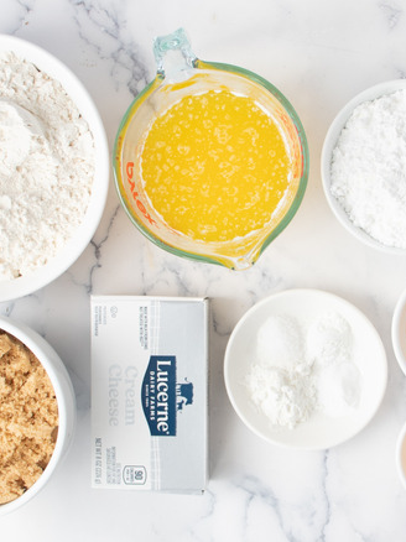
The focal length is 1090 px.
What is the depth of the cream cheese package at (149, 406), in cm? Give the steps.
Opposite edges: (149, 296), (149, 491)
Physical size ≈ 12.0 cm
Size in pixels = 491 − 296 = 195 px
Depth = focal length × physical size / size in pixels = 1090 × 12.0 / 195 = 67.1 cm
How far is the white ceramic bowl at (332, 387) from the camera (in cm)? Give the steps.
Opposite edges: (223, 370), (388, 370)
Physical size ≈ 10.3 cm
Size in pixels = 388 − 223 = 165 px
Depth = focal length × physical size / size in pixels = 1090 × 10.3 / 165 = 68.0 cm
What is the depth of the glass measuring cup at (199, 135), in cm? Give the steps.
Opposite edges: (247, 69), (173, 254)
Physical size ≈ 12.1 cm
Size in pixels = √((247 − 173)² + (254 − 69)²) = 199 px
Depth = focal length × physical size / size in pixels = 1090 × 12.1 / 199 = 66.3 cm
